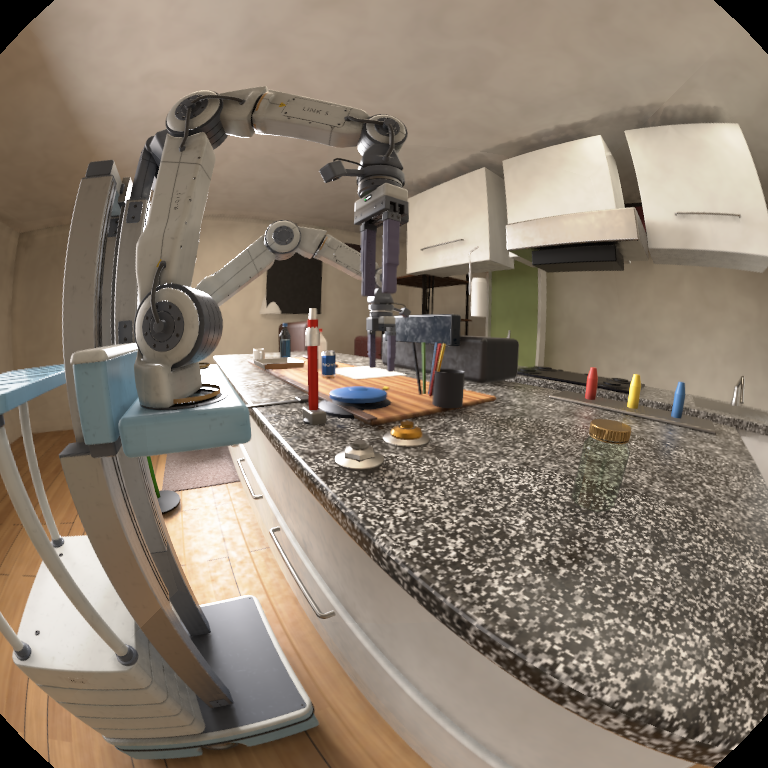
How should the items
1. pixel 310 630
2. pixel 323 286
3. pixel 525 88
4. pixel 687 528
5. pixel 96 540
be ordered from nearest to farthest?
pixel 687 528
pixel 96 540
pixel 310 630
pixel 525 88
pixel 323 286

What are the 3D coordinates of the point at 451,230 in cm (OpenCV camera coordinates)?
(66.1, -150.2, 267.8)

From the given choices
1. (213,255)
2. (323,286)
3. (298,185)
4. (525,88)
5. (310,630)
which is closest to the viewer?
(310,630)

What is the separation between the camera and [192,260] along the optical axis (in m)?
0.347

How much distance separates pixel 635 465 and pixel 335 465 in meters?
0.589

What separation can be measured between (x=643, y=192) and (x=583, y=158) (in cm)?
54.4

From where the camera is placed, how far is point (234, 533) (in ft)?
5.129

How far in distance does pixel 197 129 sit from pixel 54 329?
15.745 ft

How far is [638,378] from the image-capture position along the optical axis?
809 mm

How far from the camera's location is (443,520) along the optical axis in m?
0.352

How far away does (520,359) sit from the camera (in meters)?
3.487

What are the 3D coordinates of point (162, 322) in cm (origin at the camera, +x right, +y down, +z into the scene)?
(-25.6, -7.1, 28.3)

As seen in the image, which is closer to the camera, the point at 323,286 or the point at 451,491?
the point at 451,491

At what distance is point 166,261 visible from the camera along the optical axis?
29.3cm

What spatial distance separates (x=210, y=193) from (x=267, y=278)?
158.3cm

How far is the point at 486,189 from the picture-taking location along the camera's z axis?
7.413 ft

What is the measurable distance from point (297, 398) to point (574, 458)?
2.599ft

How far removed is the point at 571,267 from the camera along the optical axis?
1763 mm

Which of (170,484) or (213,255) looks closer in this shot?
(170,484)

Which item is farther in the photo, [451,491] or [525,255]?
[525,255]

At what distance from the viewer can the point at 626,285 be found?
256.0cm

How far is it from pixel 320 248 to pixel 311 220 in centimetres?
424.0

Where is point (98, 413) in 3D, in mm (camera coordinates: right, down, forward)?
(-330, 34, 241)
